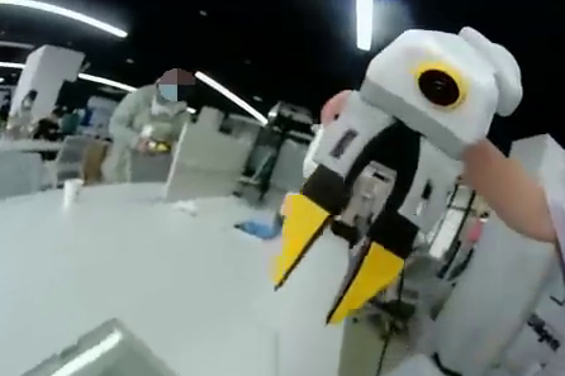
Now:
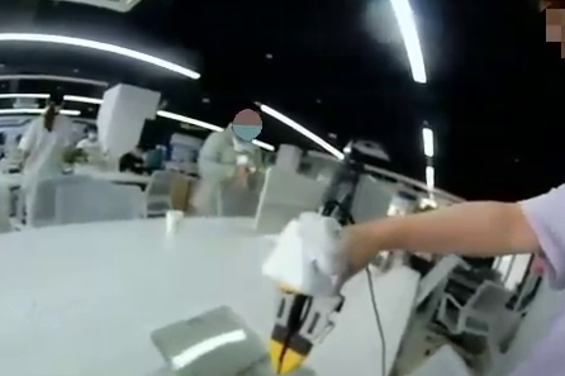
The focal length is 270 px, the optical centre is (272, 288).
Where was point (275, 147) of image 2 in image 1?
[197, 110]
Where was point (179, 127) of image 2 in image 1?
[98, 89]
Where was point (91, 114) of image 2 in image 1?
[14, 80]
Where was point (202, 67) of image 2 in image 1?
[130, 25]
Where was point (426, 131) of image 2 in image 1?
hidden
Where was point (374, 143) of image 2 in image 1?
[300, 108]
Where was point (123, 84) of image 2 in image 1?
[48, 45]
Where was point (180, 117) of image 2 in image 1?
[102, 79]
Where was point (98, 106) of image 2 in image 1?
[20, 71]
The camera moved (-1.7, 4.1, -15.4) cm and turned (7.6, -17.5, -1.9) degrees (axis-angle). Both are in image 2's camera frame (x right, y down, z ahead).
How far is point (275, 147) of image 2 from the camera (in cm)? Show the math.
In image 1: (197, 110)
Lens distortion: too large to triangulate
Estimated depth ≈ 506.5 cm
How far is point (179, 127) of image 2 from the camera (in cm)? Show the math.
In image 1: (98, 89)
Lens distortion: too large to triangulate
Estimated depth ≈ 408.8 cm
